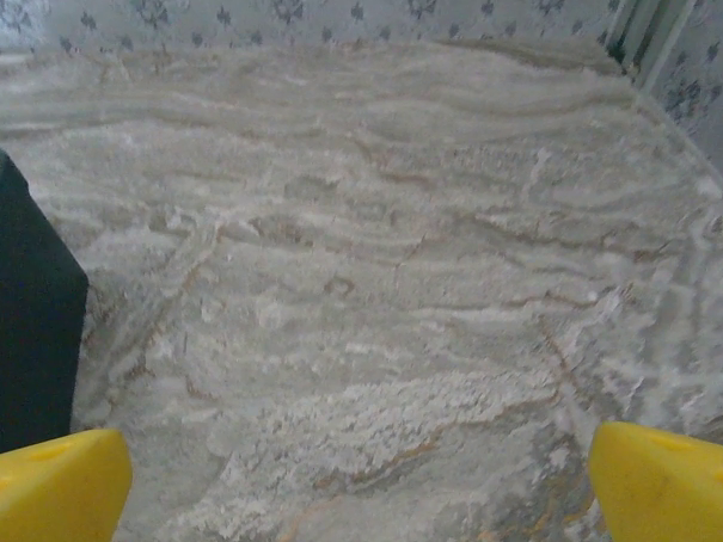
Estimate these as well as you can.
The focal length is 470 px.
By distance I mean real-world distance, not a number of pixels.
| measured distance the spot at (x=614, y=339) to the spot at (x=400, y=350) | 9.9 cm |
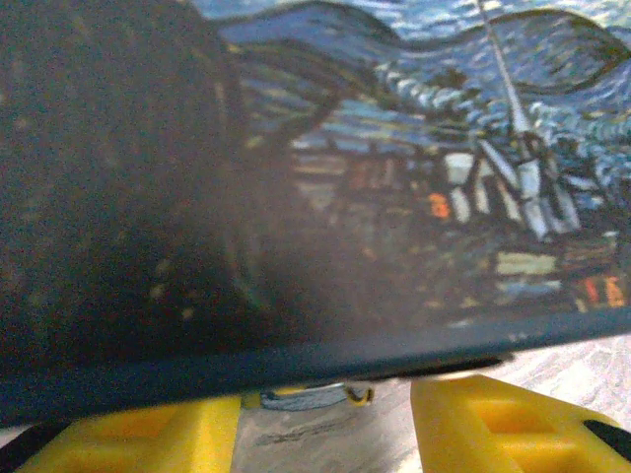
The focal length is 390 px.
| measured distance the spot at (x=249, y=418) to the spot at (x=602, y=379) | 12.4 cm |
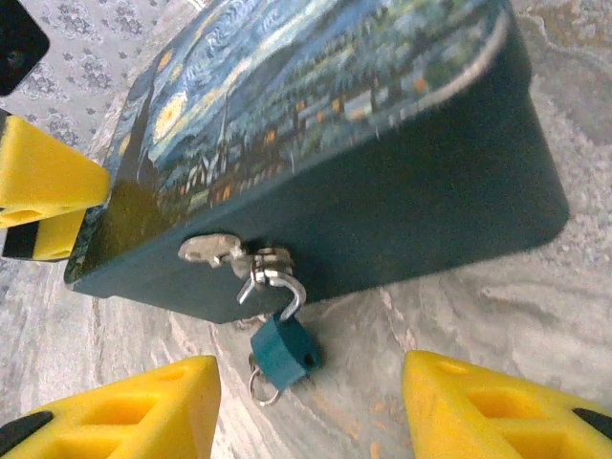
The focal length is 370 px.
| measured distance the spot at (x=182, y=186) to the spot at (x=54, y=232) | 14.0 cm |
